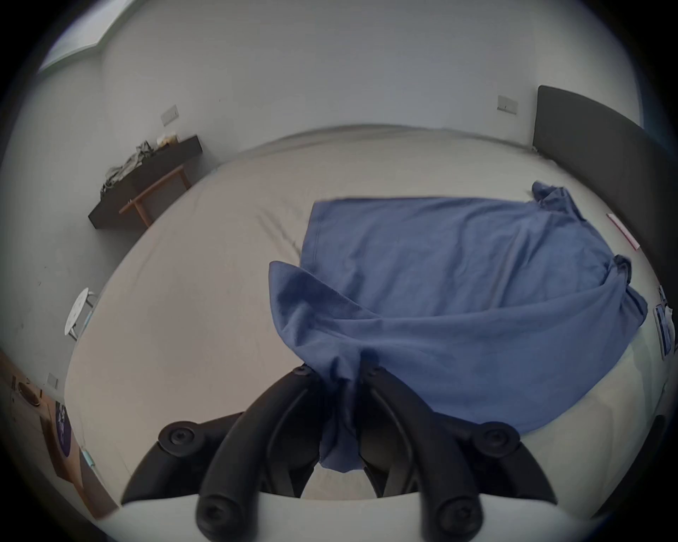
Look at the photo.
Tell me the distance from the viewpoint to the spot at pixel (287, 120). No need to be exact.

Approximately 91 centimetres.

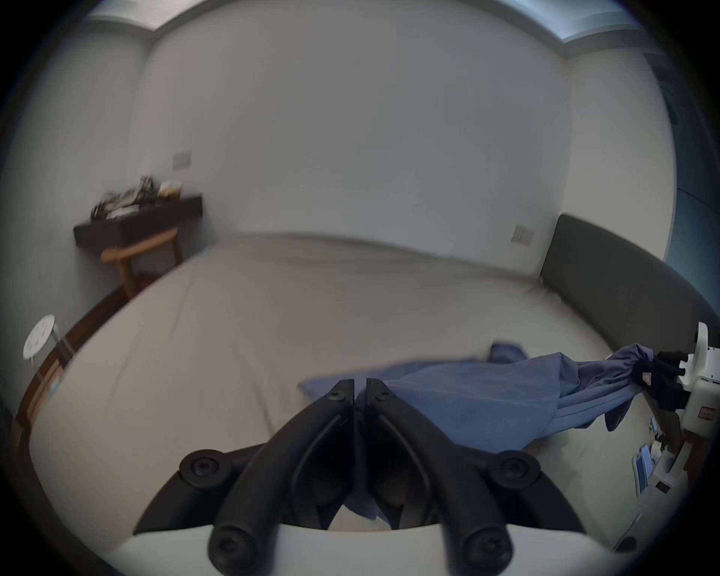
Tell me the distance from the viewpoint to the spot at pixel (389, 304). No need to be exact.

Approximately 65 centimetres.

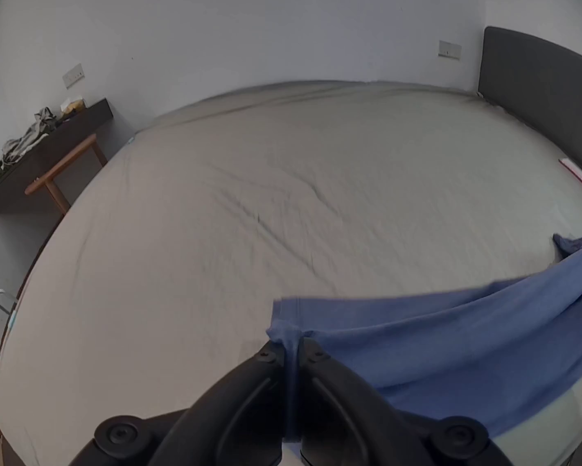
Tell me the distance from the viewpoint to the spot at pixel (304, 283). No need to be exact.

Approximately 28 centimetres.

